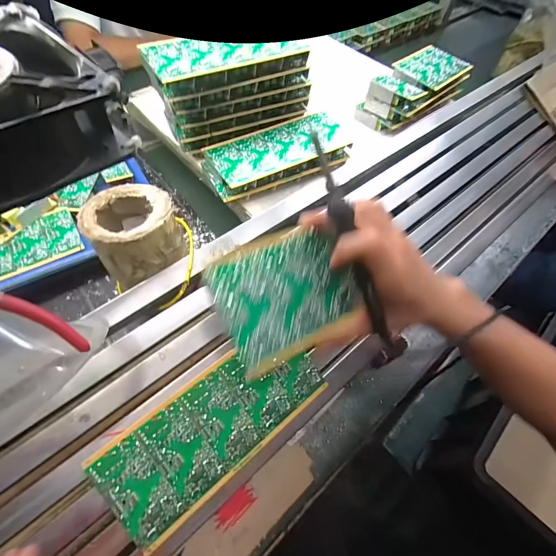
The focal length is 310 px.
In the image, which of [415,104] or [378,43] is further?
[378,43]

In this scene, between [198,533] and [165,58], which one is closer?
[198,533]

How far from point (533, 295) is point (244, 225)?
863mm

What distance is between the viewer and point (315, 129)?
0.485 meters

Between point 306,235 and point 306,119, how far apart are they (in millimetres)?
310

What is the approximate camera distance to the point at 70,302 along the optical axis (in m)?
0.443

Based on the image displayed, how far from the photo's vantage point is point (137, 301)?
0.335 m

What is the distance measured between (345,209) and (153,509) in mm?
304

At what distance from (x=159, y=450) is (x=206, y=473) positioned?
1.90 inches

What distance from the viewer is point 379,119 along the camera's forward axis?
55.5cm

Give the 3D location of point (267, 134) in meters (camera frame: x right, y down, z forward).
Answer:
(-0.017, -0.220, 0.476)

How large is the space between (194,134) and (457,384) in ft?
2.546

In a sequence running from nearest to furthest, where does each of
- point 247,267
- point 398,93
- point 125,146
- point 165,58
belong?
point 125,146 → point 247,267 → point 165,58 → point 398,93

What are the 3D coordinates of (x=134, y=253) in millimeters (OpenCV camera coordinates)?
(-153, -26, 332)

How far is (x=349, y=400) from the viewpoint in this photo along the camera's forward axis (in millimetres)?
395

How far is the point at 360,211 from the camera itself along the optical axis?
0.878ft

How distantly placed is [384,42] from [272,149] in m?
0.755

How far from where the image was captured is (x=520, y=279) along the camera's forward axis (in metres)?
0.881

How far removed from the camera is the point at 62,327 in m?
0.206

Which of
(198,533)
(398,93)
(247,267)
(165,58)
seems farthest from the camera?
(398,93)

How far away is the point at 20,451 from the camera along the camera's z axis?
27.3 centimetres

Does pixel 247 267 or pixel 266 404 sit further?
pixel 266 404

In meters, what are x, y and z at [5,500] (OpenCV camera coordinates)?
(-0.229, 0.187, 0.261)
